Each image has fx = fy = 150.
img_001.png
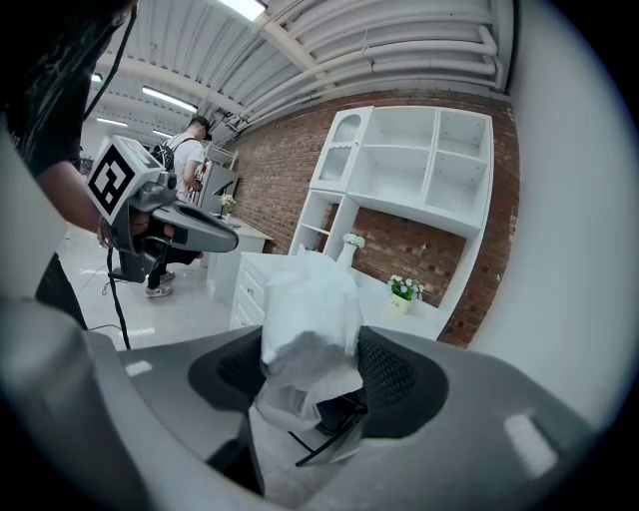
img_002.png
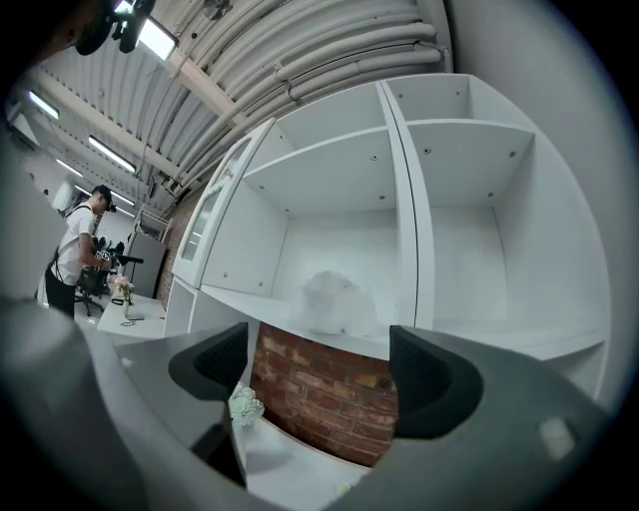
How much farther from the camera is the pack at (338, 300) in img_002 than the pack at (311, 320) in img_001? 66 mm
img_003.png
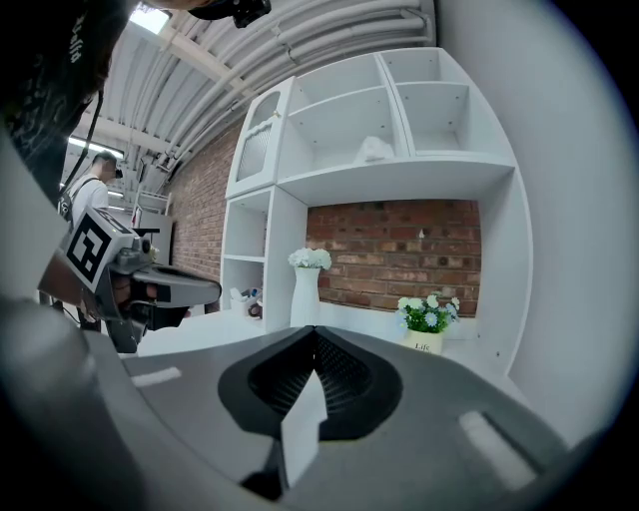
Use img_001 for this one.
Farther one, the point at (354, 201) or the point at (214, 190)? the point at (214, 190)
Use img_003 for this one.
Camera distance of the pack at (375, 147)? 314 mm
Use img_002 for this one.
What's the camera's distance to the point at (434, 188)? 286 mm
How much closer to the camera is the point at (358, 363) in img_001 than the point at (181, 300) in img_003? 42 mm
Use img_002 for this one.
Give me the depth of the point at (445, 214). 325 mm
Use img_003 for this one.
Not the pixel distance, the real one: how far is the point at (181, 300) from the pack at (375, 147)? 465 mm
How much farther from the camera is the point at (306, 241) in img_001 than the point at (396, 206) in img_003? 538 mm
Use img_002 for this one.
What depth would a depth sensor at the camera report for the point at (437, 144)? 186 mm
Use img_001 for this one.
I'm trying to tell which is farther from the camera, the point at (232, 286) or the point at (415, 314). the point at (232, 286)
